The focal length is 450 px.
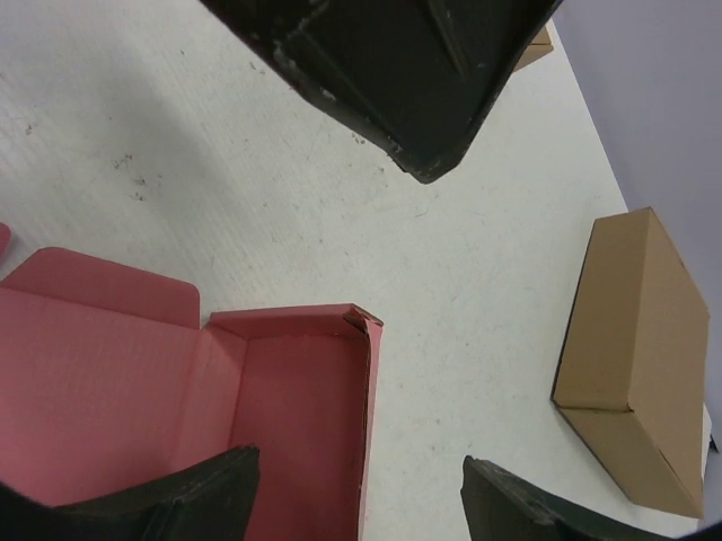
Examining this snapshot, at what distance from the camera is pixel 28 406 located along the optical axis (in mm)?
158

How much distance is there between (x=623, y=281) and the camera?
1.389 feet

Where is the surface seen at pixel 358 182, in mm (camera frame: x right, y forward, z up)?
(0, 284, 56)

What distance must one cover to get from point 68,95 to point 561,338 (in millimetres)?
424

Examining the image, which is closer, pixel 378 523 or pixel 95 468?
pixel 95 468

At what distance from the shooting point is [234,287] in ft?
0.715

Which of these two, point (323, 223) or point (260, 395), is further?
point (323, 223)

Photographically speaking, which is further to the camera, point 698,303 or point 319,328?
point 698,303

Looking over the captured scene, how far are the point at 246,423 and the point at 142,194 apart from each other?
0.111 m

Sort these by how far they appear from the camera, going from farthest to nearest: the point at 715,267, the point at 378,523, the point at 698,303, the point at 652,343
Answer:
the point at 715,267 → the point at 698,303 → the point at 652,343 → the point at 378,523

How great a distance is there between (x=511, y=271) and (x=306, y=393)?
26.8 centimetres

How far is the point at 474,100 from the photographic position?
11.1 centimetres

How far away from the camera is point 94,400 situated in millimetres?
171

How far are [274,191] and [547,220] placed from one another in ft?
1.036

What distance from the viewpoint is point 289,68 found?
75mm

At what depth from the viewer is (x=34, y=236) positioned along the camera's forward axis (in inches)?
6.60

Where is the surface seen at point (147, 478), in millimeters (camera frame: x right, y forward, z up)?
(-86, 178, -85)

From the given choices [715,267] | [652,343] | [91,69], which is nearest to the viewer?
[91,69]

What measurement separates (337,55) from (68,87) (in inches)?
6.33

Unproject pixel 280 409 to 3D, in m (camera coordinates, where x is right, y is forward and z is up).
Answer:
(-0.032, 0.180, -0.057)

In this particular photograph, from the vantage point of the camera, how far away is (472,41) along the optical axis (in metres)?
0.094

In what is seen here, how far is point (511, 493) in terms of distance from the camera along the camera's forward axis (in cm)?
9.4

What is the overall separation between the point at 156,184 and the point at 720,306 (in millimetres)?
785
